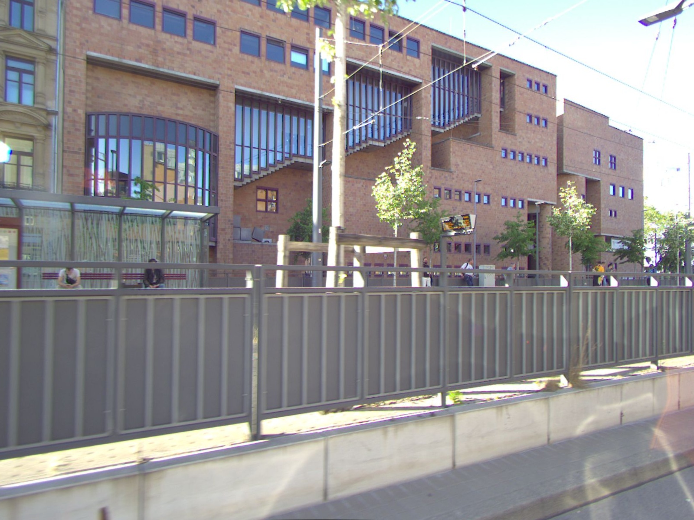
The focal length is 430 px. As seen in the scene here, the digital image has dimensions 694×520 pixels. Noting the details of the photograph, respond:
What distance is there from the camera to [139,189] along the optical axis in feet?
69.4

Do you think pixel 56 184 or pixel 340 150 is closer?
pixel 340 150

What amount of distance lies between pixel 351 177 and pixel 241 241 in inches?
374

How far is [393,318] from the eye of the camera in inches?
115

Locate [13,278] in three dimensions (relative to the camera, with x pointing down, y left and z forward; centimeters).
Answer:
(47, 869, 1068)

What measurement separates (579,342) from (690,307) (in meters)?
2.16

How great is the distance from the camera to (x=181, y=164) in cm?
2918

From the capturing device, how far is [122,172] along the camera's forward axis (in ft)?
90.2

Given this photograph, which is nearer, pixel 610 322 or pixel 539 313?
pixel 539 313

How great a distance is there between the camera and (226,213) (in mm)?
26962

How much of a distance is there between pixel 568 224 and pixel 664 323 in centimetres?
1993

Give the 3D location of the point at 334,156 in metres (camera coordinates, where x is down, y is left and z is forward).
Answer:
(-0.83, 0.11, 3.55)

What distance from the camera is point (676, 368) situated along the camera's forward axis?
15.0 ft

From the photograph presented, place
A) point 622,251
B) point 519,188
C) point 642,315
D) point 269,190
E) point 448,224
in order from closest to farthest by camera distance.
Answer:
point 642,315, point 448,224, point 269,190, point 519,188, point 622,251

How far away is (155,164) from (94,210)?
18.0 metres

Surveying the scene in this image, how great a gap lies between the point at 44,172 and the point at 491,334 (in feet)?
83.7

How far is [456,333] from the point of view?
3201mm

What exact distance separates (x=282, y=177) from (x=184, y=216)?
20.3 m

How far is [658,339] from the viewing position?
4664 mm

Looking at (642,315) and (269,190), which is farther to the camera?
(269,190)

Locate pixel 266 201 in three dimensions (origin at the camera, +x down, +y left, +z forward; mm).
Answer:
(-4777, 6939, 36126)

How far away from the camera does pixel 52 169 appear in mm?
21927

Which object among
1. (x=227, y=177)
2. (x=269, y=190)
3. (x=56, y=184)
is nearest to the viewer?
(x=56, y=184)
